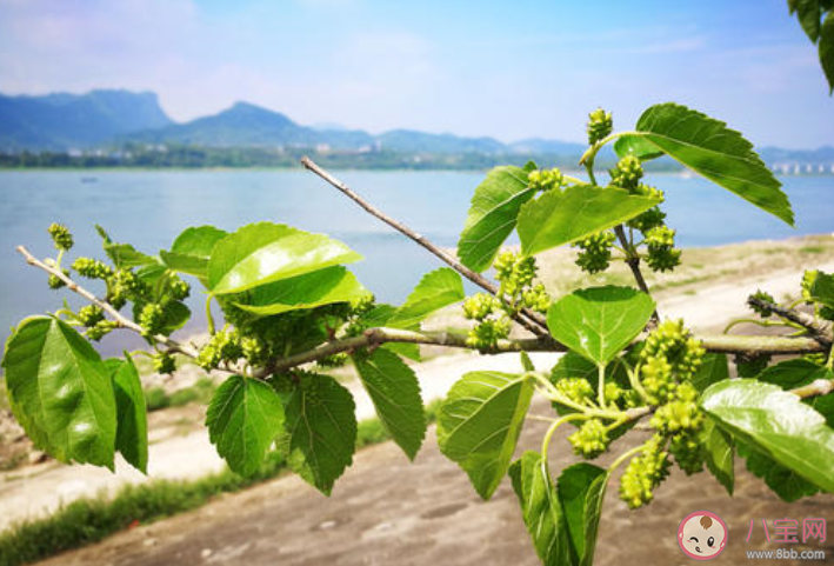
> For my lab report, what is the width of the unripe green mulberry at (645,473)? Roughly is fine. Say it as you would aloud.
One centimetre.
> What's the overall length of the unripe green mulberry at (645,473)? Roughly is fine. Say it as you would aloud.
Two centimetres.
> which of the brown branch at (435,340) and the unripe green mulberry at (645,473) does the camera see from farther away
The brown branch.
